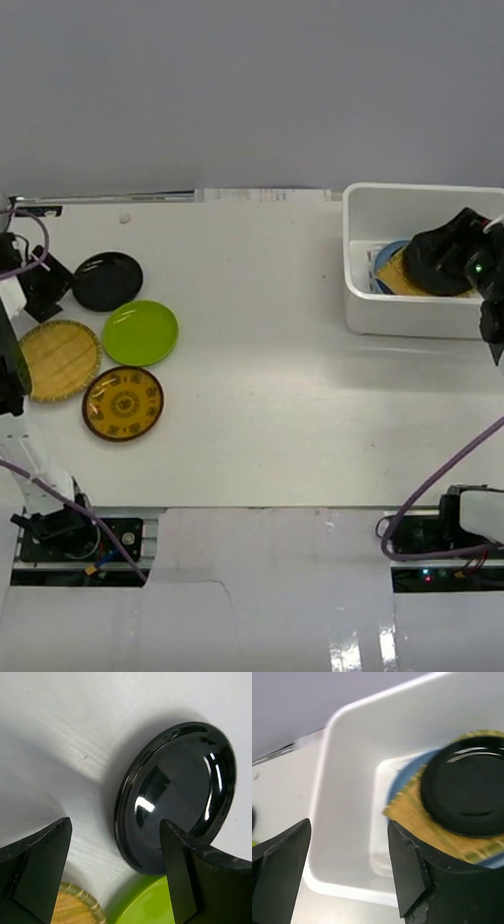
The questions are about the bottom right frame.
L/R offset to the woven bamboo plate at (431, 824) from the tips?
A: left by 11 centimetres
B: right by 11 centimetres
B
The white plastic bin at (347, 793) - right of the hand or not?
A: No
B: Yes
A
If the gripper were to line up with the light blue plate at (405, 774), would it shift left or right?
A: left
B: right
B
I need the approach-axis distance from the fingertips to the white plastic bin at (347, 793).
A: 45 centimetres
B: 15 centimetres
C: 26 centimetres
B
Please report the distance between the lens and the woven bamboo plate at (431, 824).
A: 29 centimetres
B: 56 centimetres
C: 15 centimetres
D: 7 centimetres
A
